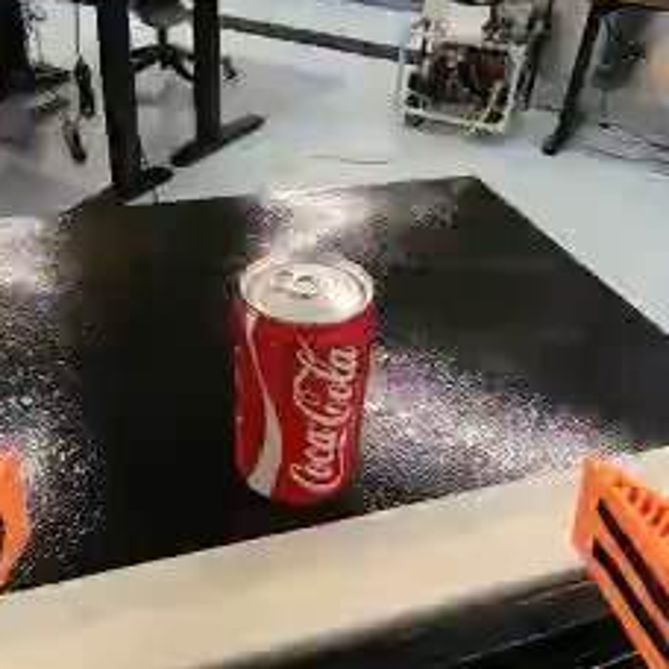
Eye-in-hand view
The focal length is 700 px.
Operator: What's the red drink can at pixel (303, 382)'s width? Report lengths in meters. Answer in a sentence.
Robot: The width of the red drink can at pixel (303, 382) is 0.055 m.
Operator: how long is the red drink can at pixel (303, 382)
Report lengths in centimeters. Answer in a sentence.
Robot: Based on the photo, the length of the red drink can at pixel (303, 382) is estimated at 11.2 cm.
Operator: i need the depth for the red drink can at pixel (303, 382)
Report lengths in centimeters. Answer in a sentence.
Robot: The distance between the lens and the red drink can at pixel (303, 382) is 28.0 cm.
